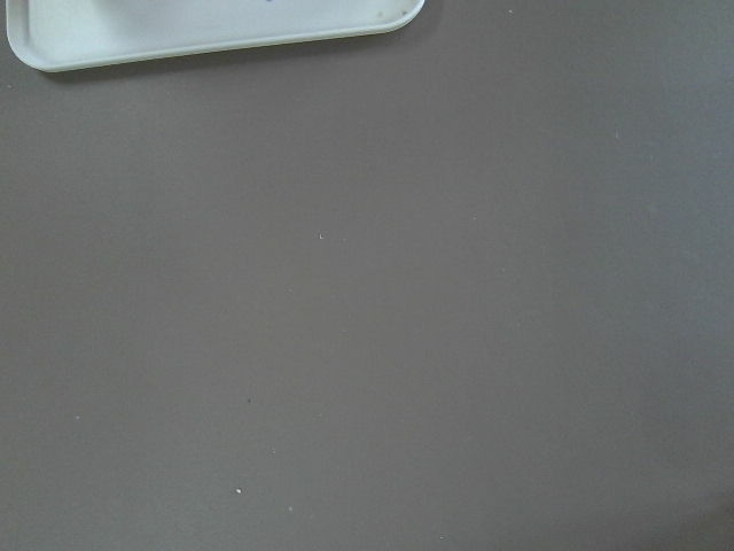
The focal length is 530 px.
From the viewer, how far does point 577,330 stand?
0.349m

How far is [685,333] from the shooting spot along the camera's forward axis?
34.3 centimetres

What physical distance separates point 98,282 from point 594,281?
0.341 m

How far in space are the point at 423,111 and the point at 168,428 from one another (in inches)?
11.01

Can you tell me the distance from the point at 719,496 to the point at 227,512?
31.8 cm

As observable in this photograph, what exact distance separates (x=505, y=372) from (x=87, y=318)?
0.955 ft

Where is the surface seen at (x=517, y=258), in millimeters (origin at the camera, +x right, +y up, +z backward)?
(100, 13, -355)

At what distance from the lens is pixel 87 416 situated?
14.63 inches

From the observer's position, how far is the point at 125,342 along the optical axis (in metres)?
0.373

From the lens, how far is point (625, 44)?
359 mm

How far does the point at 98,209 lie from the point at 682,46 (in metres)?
0.419

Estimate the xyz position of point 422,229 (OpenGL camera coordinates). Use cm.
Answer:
(3.7, 3.4, -36.2)

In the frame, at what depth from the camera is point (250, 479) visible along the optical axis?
0.359m

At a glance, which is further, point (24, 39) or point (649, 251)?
point (24, 39)

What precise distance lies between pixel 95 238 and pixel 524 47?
32.8 centimetres

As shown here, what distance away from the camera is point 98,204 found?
38.2 centimetres

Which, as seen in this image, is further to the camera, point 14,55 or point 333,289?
point 14,55

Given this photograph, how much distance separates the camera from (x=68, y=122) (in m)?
0.388

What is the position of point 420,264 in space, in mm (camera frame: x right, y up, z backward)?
(36, 10, -360)

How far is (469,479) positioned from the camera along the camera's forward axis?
34.8 cm
